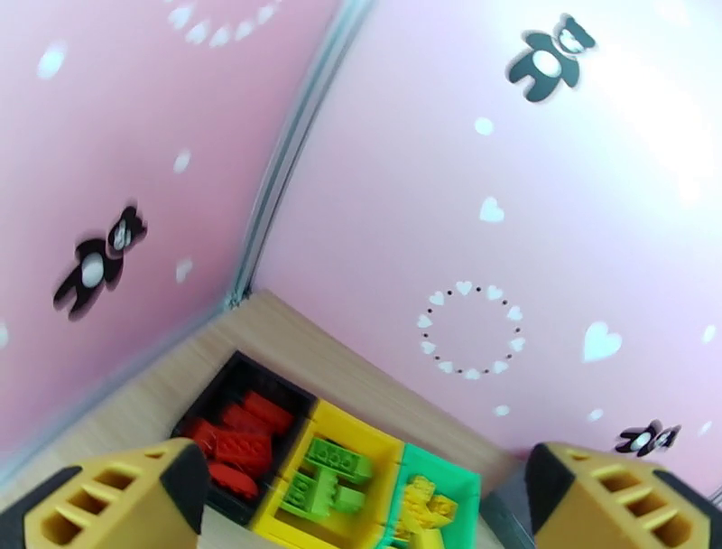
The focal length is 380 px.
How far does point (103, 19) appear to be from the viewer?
17.5 centimetres

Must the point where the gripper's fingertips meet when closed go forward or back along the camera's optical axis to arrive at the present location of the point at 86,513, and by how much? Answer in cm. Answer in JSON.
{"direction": "back", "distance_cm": 4.4}

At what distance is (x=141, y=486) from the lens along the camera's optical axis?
0.061 meters

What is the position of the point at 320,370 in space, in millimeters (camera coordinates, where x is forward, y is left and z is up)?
(590, 67, -139)

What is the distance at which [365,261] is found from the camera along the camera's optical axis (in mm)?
587

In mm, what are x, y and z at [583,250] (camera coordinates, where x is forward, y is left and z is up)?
(454, -302, 44)

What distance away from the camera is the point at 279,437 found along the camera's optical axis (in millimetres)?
446

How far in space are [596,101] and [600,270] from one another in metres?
0.233

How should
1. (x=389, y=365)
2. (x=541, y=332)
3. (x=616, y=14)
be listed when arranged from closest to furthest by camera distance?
(x=616, y=14)
(x=541, y=332)
(x=389, y=365)

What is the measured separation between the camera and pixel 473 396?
60.7 cm

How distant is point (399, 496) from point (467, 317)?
0.286 meters

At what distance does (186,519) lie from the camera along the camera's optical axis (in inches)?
2.94

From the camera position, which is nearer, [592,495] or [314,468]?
[592,495]

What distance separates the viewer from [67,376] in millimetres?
352

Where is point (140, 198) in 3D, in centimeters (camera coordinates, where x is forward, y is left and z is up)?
(34.8, 24.0, 9.1)

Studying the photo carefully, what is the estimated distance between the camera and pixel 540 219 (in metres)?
0.465

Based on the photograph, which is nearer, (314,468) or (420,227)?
(314,468)

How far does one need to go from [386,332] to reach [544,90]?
442 mm

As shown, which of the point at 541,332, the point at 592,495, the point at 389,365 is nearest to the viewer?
the point at 592,495

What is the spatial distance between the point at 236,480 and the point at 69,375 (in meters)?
0.256

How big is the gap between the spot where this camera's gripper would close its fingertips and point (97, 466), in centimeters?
7.1

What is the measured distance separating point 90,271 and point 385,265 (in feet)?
1.355

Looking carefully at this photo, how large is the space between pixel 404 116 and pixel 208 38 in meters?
0.283

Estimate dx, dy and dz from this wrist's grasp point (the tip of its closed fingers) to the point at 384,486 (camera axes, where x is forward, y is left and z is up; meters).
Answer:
(0.299, -0.021, -0.185)

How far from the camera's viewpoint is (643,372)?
471 mm

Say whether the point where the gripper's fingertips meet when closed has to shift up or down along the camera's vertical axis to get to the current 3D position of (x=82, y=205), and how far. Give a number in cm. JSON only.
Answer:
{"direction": "up", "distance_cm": 12.1}

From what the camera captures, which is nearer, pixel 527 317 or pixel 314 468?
pixel 314 468
